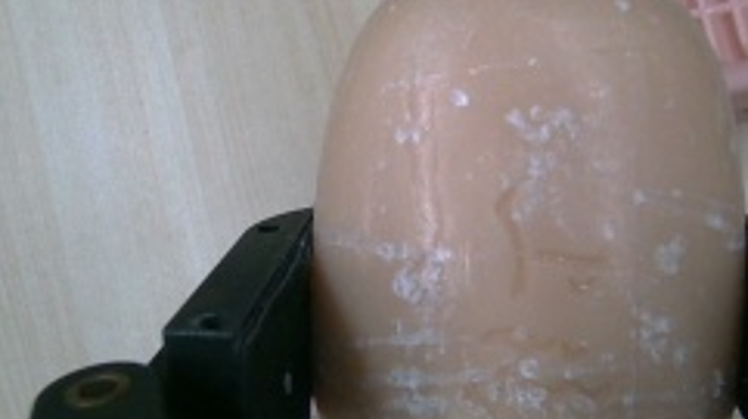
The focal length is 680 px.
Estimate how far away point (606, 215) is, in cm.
7.2
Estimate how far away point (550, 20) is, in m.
0.074
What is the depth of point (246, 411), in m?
0.067
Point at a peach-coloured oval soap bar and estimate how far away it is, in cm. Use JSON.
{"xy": [529, 277], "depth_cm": 7.1}
